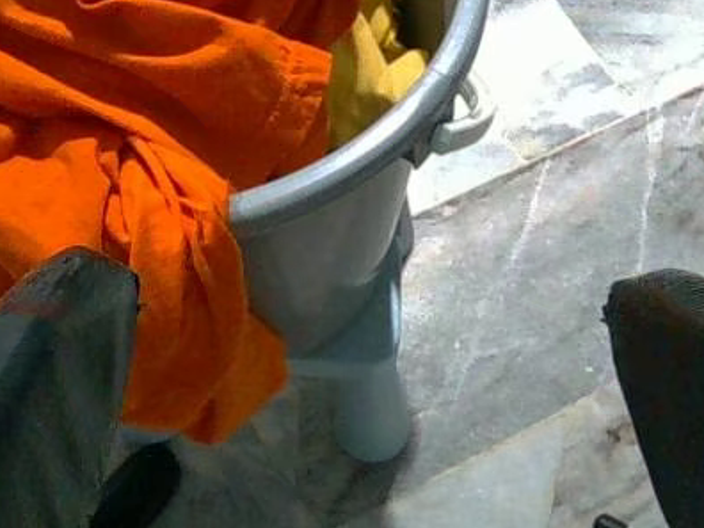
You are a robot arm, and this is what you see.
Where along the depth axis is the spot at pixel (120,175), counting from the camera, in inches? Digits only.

11.5

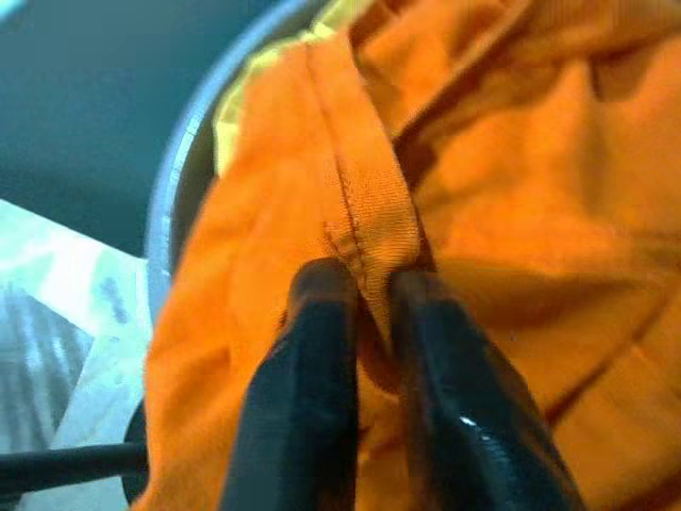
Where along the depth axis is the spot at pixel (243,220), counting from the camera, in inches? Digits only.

5.5

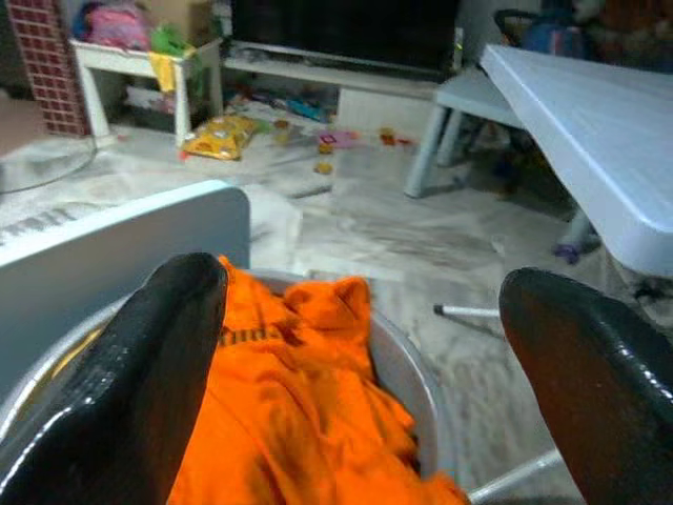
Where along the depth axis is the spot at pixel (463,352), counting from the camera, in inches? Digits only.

45.1

